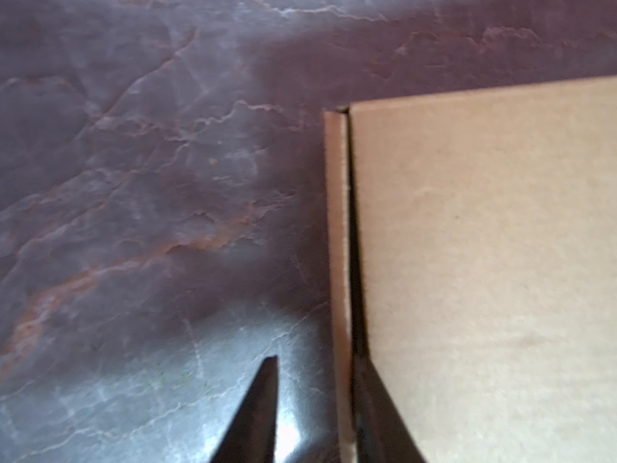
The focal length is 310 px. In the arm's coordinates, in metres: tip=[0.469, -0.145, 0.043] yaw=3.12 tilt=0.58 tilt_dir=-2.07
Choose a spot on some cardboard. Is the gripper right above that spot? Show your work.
Cardboard: pixel (557, 207)
Spot straight below the gripper: (290, 336)
Offset right in the image ≈ 0.084 m
Offset up in the image ≈ 0.048 m
Image right, in the arm's axes = (cos(yaw), sin(yaw)) = (cos(3.12), sin(3.12)) = (-1.000, 0.022)
Image up, in the arm's axes = (-sin(yaw), cos(yaw)) = (-0.022, -1.000)
Move = offset right × image right + offset up × image up = 0.084 × (-1.000, 0.022) + 0.048 × (-0.022, -1.000) = (-0.085, -0.046) m
Target = tip + move = (0.469, -0.145) + (-0.085, -0.046) = (0.384, -0.191) m
Distance to move = √((-0.085)² + (-0.046)²) = 0.097 m
Lined up (within 0.02 m)? 0.097 ≥ 0.02, so no
